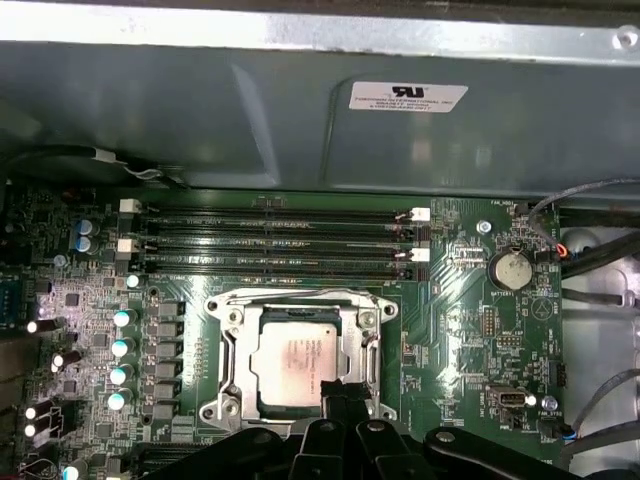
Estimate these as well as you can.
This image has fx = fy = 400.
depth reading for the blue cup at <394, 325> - Not in the image.
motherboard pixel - <461, 331>
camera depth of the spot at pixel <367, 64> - 92 mm.
